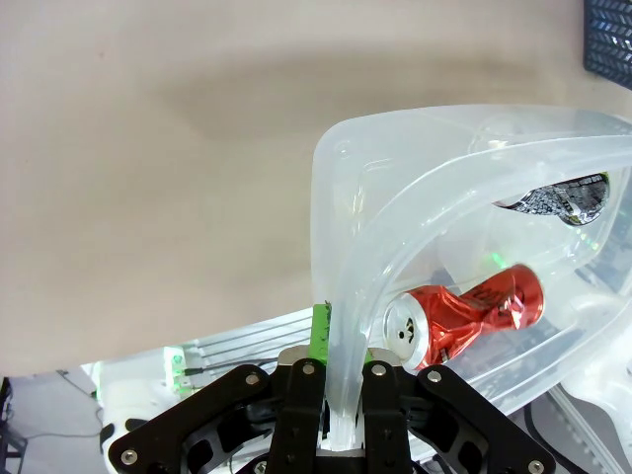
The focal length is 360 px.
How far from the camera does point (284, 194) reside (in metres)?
0.354

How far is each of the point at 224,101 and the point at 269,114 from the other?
0.042m

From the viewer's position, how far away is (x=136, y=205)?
30.9 centimetres

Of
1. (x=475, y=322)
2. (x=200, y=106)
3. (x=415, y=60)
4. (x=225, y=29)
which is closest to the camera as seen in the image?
(x=475, y=322)

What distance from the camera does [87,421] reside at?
5.342 feet

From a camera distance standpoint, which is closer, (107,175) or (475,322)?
(475,322)

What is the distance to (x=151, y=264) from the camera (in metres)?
0.346

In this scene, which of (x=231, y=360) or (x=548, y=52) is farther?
(x=231, y=360)

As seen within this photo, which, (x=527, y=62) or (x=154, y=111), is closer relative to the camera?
(x=154, y=111)

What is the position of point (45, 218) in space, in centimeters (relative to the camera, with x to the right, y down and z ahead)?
(-26.3, -2.3, 27.9)

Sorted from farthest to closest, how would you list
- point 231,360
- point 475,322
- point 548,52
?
1. point 231,360
2. point 548,52
3. point 475,322

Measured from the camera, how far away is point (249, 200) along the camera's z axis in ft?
1.133

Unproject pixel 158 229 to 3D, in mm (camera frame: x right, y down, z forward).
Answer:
(-155, -12, 329)

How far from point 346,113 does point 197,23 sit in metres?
0.160

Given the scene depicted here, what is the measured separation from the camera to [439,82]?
0.336 meters

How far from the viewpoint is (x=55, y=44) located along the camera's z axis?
0.671 feet

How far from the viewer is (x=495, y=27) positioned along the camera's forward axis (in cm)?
31.5

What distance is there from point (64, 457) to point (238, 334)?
2265 mm

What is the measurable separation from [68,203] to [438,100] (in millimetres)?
389

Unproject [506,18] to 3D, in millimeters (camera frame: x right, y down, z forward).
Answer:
(217, -256, 311)

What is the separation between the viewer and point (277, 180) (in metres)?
0.343

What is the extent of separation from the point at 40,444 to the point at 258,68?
2.621 meters

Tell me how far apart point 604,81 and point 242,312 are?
2.178 ft
